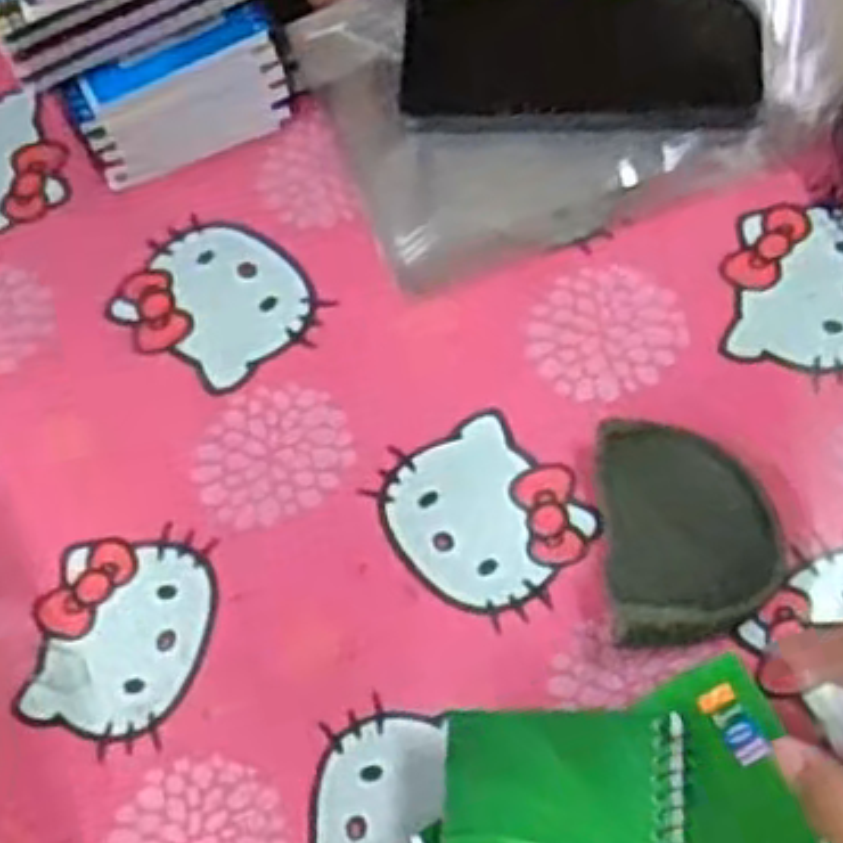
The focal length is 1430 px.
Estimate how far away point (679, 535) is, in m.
0.538
